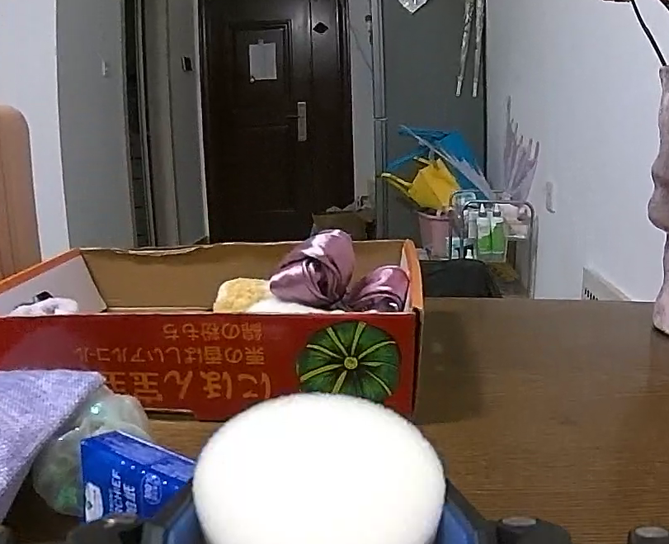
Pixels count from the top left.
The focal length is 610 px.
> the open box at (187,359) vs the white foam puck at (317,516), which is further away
the open box
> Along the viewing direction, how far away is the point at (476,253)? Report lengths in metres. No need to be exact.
1.94 m
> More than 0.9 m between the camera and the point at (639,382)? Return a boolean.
false
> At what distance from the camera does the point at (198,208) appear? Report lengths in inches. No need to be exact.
187 in
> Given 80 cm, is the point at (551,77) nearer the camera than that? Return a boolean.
false
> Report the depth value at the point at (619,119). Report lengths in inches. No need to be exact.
48 in
